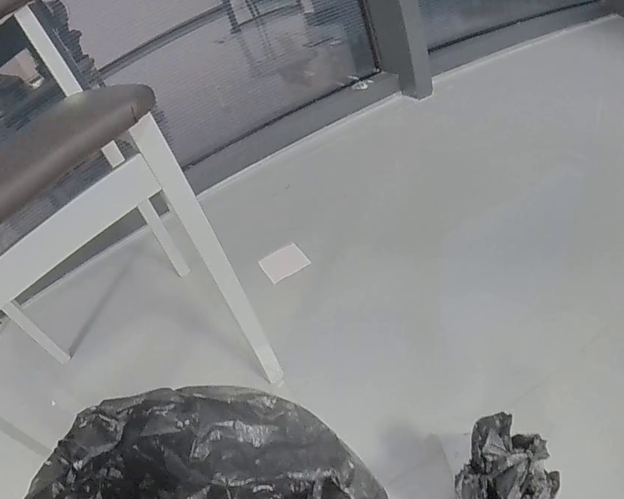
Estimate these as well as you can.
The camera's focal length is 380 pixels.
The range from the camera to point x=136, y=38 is 88.1cm.
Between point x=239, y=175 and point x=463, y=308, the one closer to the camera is point x=463, y=308.
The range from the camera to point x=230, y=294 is 44.8cm.
